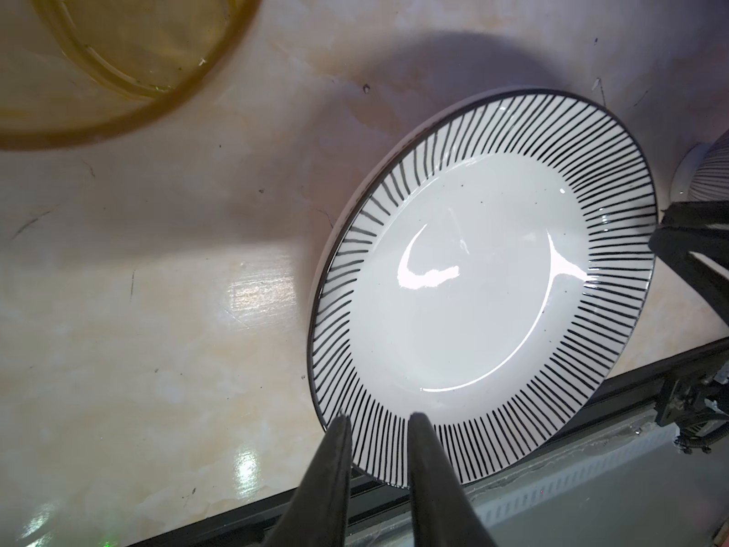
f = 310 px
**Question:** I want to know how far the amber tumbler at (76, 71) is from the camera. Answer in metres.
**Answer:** ~0.11 metres

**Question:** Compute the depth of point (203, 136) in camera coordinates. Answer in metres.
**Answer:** ~0.13 metres

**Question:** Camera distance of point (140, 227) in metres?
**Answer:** ~0.14 metres

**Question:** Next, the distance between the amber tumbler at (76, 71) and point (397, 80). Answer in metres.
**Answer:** ~0.12 metres

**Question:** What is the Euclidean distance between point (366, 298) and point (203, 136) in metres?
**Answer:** ~0.10 metres

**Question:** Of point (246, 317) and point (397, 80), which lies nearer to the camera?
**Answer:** Point (397, 80)

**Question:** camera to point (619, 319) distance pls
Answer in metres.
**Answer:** ~0.19 metres

